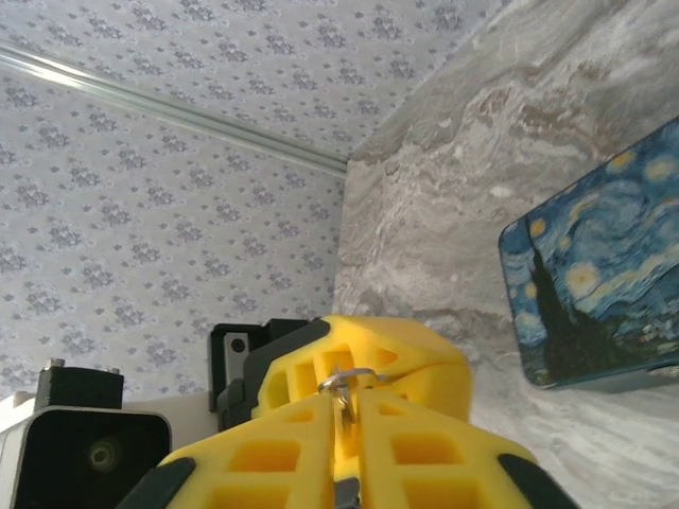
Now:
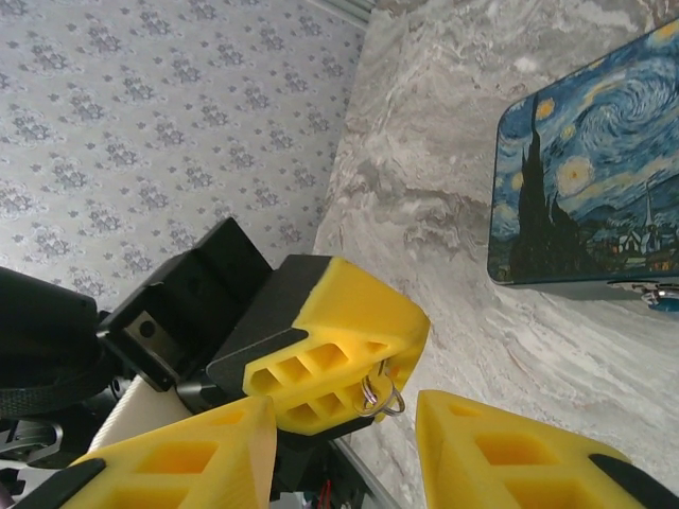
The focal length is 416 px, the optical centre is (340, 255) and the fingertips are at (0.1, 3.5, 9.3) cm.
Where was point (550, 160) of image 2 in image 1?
[555, 269]
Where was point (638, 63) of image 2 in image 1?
[605, 185]
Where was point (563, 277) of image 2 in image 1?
[604, 372]
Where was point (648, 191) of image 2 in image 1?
[654, 284]
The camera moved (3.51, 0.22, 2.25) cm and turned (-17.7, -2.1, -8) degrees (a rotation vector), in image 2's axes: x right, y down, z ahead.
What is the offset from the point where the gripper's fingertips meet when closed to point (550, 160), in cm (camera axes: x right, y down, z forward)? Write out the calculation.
Same point in image 1: (555, 269)
Lens distortion: small
With the camera's turn undone = (555, 269) rotated by (17.7, 2.1, 8) degrees = (586, 170)
Shift in x = 586 - 550 = 36 px
Pixels from centre = 586 - 340 = 246 px
Depth = (focal length × move right - pixels from centre × move ahead) / shift = (416 × 3.51 - 246 × 2.25) / 36 = (1460.16 - 553.5) / 36 = 906.66 / 36 = 25.2 cm
Right of the camera = (x - centre x) × depth / focal length = (550 - 340) × 25.2 / 416 = 12.7 cm
Down from the camera = (y - centre y) × depth / focal length = (160 - 255) × 25.2 / 416 = -5.8 cm
Offset = (right, down, depth) - fingertips = (12.7, -5.8, 25.2) - (0.1, 3.5, 9.3) = (12.6, -9.3, 15.9) cm
Between the fingers? no
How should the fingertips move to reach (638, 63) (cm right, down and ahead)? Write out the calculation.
Same point in image 1: (605, 185)
Lens distortion: small
With the camera's turn undone = (605, 185) rotated by (17.7, 2.1, 8) degrees = (671, 83)
Shift in x = 671 - 638 = 33 px
Pixels from centre = 671 - 340 = 331 px
Depth = (focal length × move right - pixels from centre × move ahead) / shift = (416 × 3.51 - 331 × 2.25) / 33 = (1460.16 - 744.75) / 33 = 715.41 / 33 = 21.7 cm
Right of the camera ≈ 15.7 cm
Down from the camera ≈ -10.2 cm
Offset = (right, down, depth) - fingertips = (15.7, -10.2, 21.7) - (0.1, 3.5, 9.3) = (15.6, -13.7, 12.4) cm
Between the fingers? no
